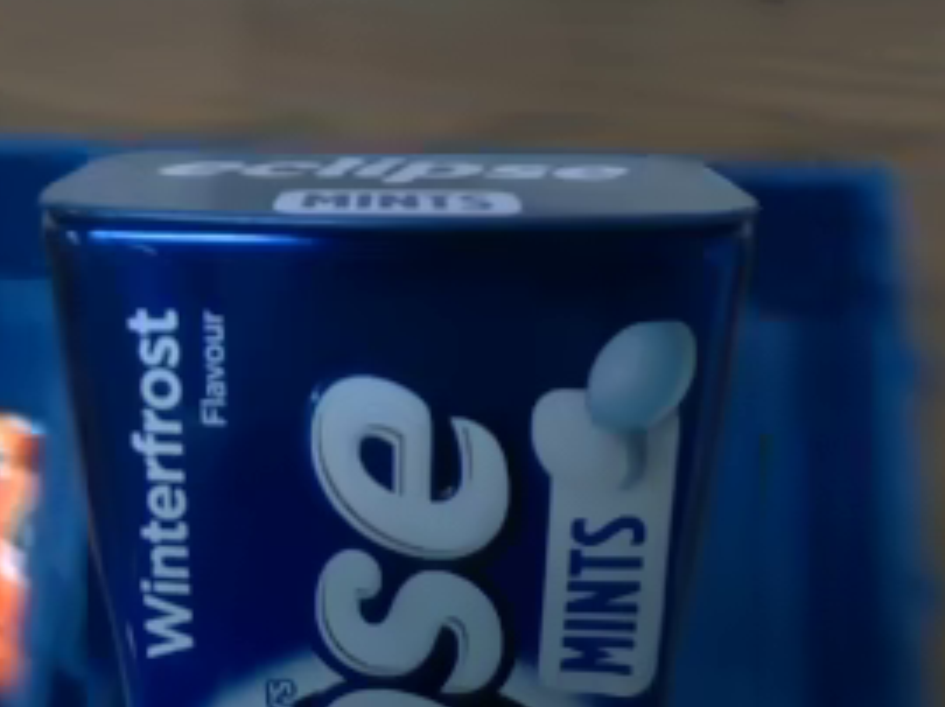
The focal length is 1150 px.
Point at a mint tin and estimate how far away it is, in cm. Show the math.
Pixel: (407, 530)
Edge pixels: (106, 588), (680, 588)
Span in pixels = 680 - 106 = 574 px
Real span ≈ 3.3 cm
Depth = focal length × real span / span in pixels = 1150 × 3.3 / 574 = 6.6 cm
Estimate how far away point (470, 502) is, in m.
0.062
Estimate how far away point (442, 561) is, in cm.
6.4
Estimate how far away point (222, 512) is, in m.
0.063
